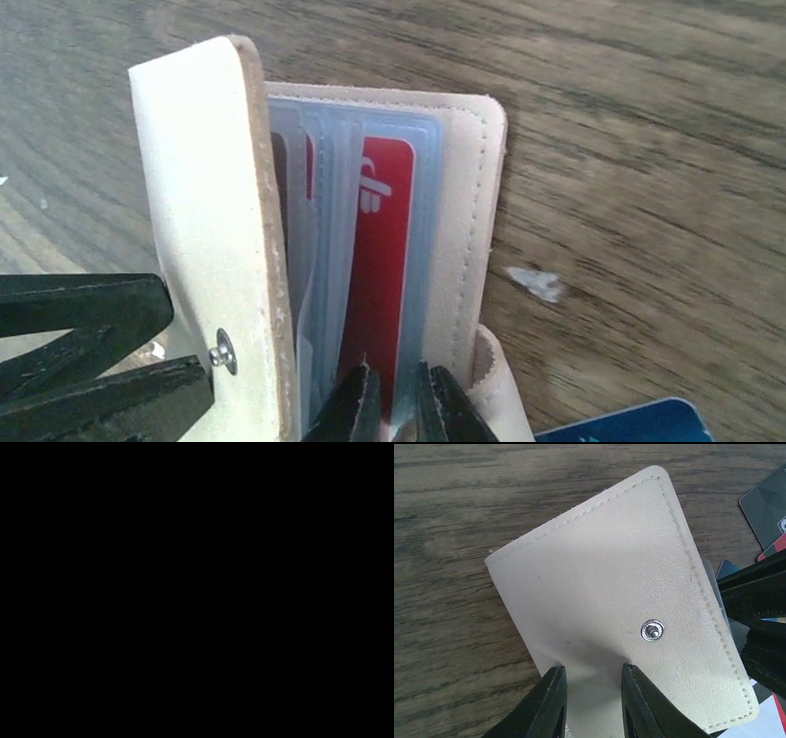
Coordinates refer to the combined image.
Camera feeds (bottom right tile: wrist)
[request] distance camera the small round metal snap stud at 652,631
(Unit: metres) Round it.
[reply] approx. 0.09 metres
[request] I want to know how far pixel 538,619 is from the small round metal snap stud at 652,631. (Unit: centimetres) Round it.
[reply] approx. 4 centimetres
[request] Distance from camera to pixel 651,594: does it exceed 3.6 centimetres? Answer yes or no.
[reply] yes
